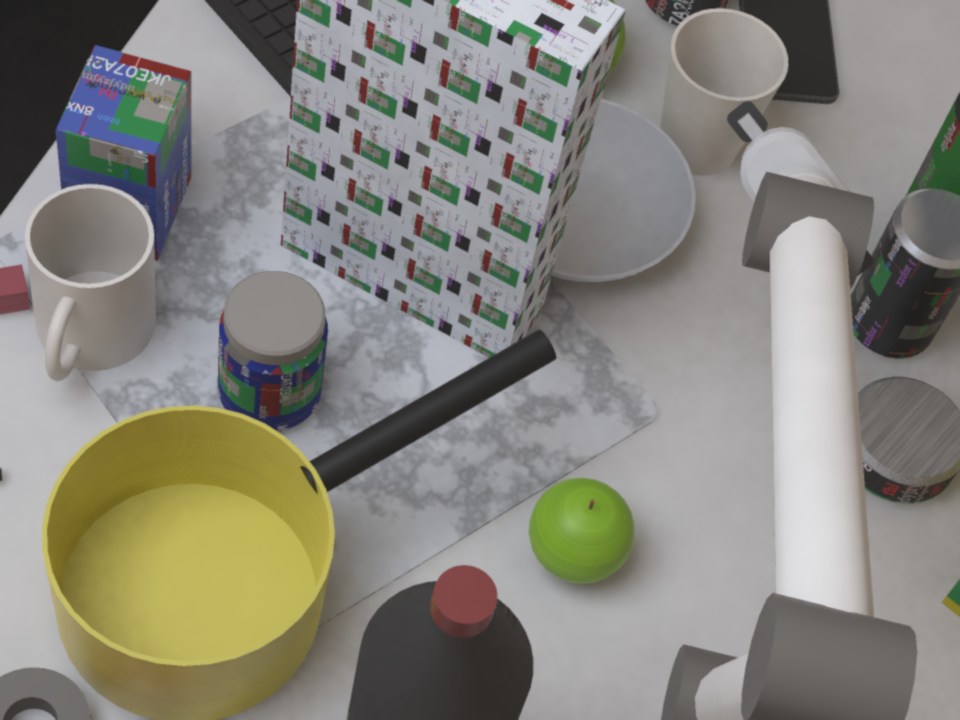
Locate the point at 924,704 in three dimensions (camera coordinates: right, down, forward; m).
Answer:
(0.285, 0.221, 1.254)

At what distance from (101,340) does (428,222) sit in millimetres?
227

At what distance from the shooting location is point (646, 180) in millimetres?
1427

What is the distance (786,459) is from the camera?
2.958 feet

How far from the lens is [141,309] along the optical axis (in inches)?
50.11

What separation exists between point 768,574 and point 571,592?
0.13 metres

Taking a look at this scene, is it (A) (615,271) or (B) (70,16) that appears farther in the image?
(B) (70,16)

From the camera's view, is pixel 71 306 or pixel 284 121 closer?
pixel 71 306

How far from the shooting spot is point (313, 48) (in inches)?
46.74

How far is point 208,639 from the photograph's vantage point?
1.21 metres

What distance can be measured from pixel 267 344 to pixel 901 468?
431 mm

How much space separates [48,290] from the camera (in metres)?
1.23

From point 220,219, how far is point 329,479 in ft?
0.92

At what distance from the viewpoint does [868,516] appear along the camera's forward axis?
132.3 cm

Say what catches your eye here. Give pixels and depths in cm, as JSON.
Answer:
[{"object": "box", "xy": [130, 133], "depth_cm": 126.1}, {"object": "mug", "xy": [91, 252], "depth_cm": 132.0}]

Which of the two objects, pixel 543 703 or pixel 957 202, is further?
pixel 957 202

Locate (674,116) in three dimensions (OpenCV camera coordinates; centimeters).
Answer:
(14.1, -17.6, 141.6)

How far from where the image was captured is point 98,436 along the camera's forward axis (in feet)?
3.84
